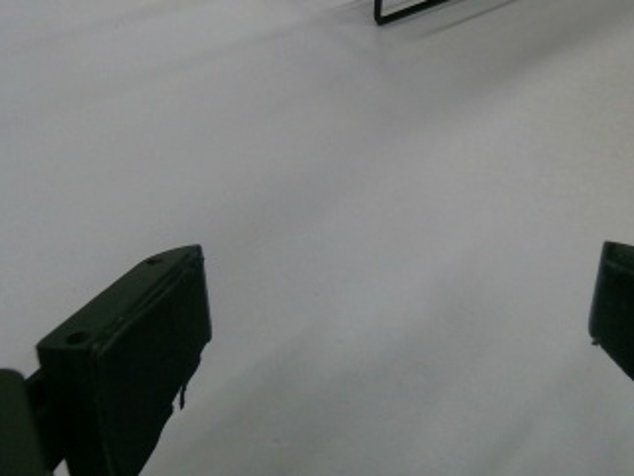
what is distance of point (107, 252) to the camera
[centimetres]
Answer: Around 16 centimetres.
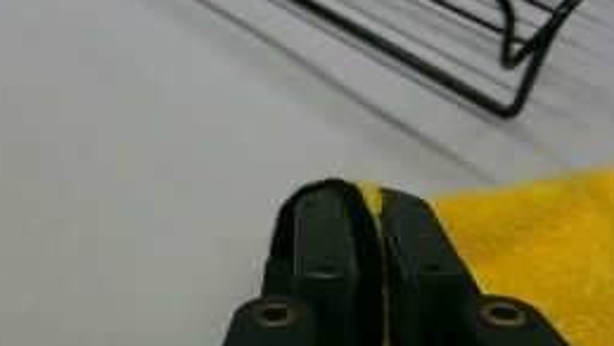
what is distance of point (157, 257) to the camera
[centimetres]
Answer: Around 15 centimetres.
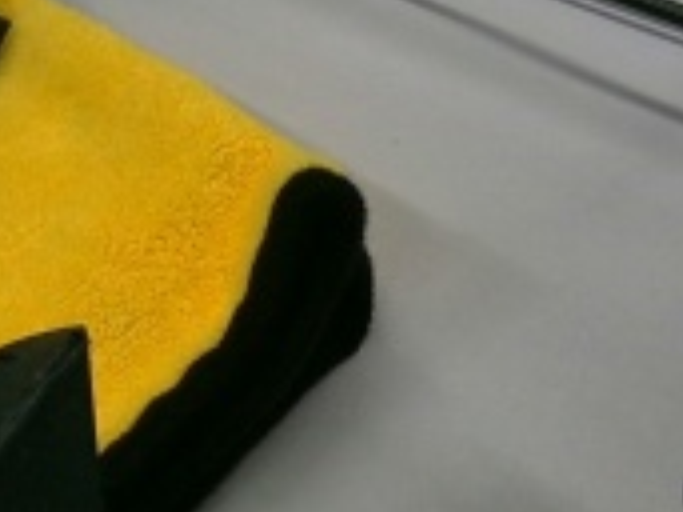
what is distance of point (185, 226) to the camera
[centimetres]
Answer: Around 16 centimetres.
